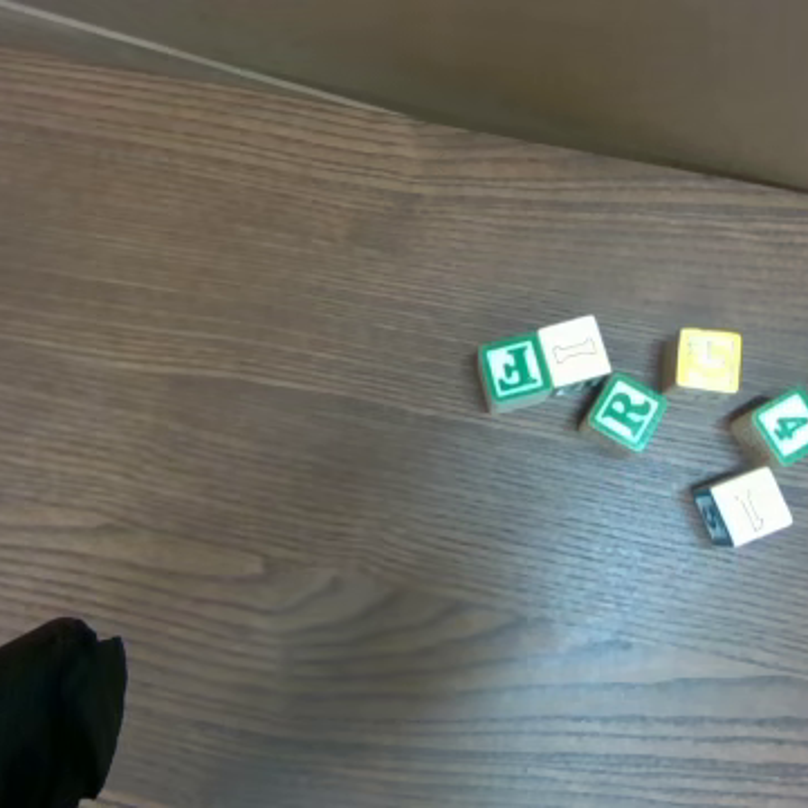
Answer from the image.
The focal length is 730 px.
1. What's the z-distance of the yellow cube at (703,355) from the camera, in cm? Digits only.
36
2. Would you mind estimating how wide the yellow cube at (703,355) is, in cm? Digits only.
4
